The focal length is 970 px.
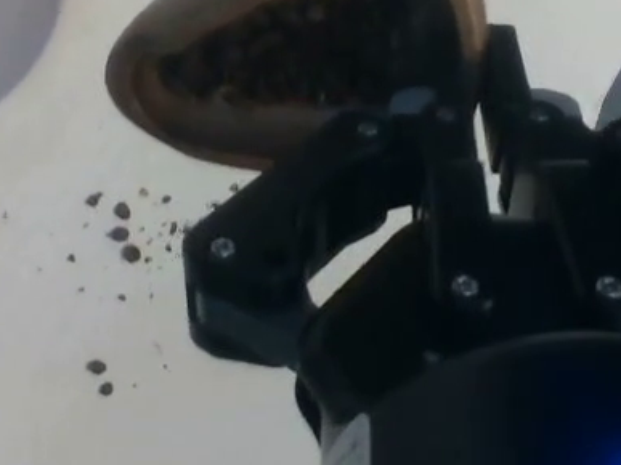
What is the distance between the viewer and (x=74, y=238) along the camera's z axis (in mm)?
474

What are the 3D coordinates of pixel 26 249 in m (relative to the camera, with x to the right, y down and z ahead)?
(-0.132, 0.008, 0.462)

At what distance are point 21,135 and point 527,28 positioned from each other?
29.4 centimetres

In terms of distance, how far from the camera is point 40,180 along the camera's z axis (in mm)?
441

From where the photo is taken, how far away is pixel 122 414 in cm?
58.4

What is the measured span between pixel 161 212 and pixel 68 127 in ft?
0.261

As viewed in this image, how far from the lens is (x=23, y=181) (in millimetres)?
436

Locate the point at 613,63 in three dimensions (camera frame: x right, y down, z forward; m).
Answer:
(0.198, -0.111, 0.632)

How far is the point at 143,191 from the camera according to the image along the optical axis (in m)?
0.479

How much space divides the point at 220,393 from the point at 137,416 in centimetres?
5.8

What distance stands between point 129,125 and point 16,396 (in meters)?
0.170

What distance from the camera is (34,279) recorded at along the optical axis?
47.8 centimetres

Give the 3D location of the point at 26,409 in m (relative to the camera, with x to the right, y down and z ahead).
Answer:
(-0.152, 0.095, 0.535)

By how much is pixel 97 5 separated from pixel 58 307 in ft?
0.550

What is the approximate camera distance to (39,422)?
1.793 ft

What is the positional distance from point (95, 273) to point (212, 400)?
16.2 cm

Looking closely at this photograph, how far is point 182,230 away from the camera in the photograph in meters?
0.512

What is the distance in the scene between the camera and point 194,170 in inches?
19.30
